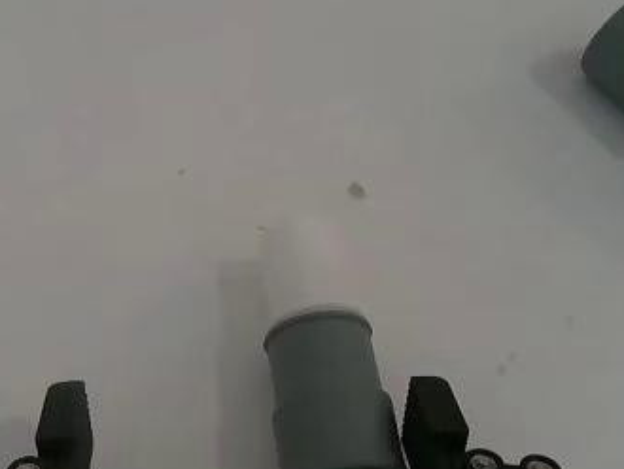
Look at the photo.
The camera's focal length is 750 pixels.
The surface at (547, 367) appears at a camera distance of 0.177 m.
The surface at (477, 222) is at a depth of 0.197 m.
The surface at (394, 89) appears at a camera distance of 0.220 m.
The estimated depth of the surface at (381, 53) from the camera is 0.228 m.
Comparing how far the surface at (365, 57) and the surface at (520, 386) are from the camera, the nearer is the surface at (520, 386).
Seen from the camera, the surface at (441, 101) lies at a depth of 0.221 m.
